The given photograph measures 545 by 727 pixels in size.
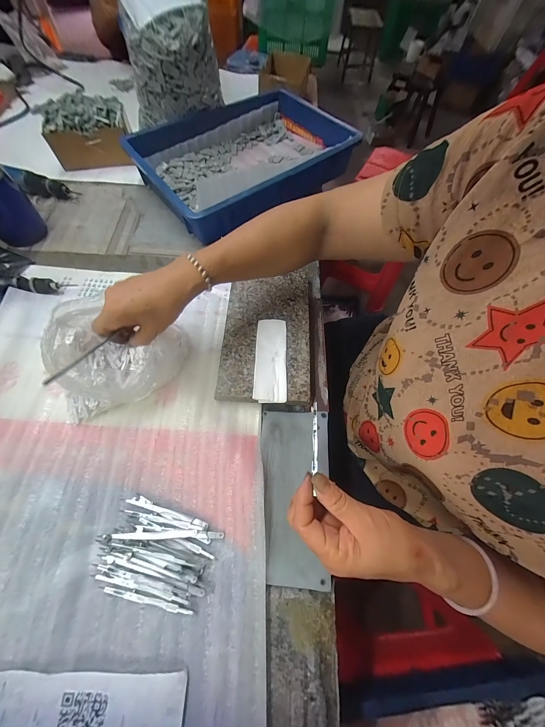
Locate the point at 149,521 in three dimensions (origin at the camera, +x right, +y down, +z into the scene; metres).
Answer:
(-0.147, 0.189, 0.308)

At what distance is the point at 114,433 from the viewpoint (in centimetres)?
35.7

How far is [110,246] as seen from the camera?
0.51 m

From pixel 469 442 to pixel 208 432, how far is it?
28.6 centimetres

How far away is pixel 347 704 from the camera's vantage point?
12.73 inches

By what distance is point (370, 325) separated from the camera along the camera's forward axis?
567mm

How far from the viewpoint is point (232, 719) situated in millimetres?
246

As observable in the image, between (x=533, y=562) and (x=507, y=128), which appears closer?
(x=507, y=128)

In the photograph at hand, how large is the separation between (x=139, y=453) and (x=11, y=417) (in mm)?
193

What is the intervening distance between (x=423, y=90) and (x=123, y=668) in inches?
104.82

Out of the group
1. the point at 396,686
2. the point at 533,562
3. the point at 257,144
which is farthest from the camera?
the point at 257,144

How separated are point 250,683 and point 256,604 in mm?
62

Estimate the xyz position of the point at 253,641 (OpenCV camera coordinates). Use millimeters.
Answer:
(-19, 290, 268)

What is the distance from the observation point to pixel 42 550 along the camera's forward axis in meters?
0.29

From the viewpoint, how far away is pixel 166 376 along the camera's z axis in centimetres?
38.9

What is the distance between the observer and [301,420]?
36.3 cm

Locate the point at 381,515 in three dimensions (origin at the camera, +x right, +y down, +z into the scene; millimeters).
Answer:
(96, 135, 228)

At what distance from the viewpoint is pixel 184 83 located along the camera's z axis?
1.758 feet

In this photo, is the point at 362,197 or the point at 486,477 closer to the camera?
the point at 486,477

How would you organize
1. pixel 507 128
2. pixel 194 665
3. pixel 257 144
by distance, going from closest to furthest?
1. pixel 507 128
2. pixel 194 665
3. pixel 257 144

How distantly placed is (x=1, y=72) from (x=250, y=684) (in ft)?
4.96

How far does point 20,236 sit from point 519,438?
773 mm

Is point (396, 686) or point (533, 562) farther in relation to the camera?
point (396, 686)
